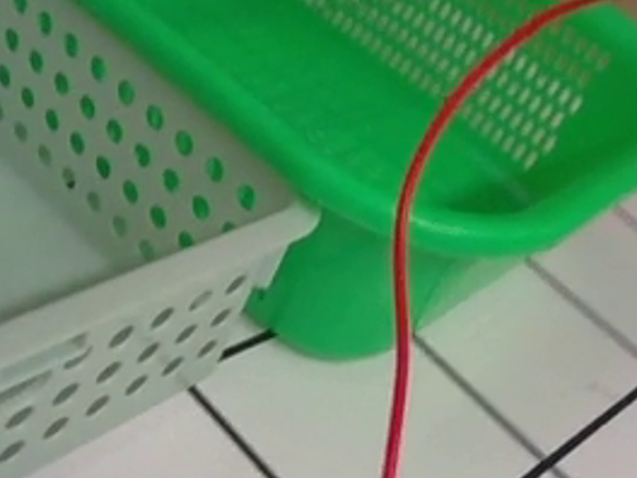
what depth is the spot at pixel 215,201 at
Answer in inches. Its depth is about 12.0 inches.
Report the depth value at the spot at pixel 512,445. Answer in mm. It's roughly 353 millimeters from the lens.
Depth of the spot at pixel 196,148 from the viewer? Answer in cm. I'd estimate 30.4 centimeters.
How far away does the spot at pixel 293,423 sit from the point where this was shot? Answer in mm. Its depth is about 325 millimeters.
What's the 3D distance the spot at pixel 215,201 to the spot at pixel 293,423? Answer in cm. Somewhere around 8.1 centimeters.
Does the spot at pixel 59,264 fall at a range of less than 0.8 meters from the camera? yes
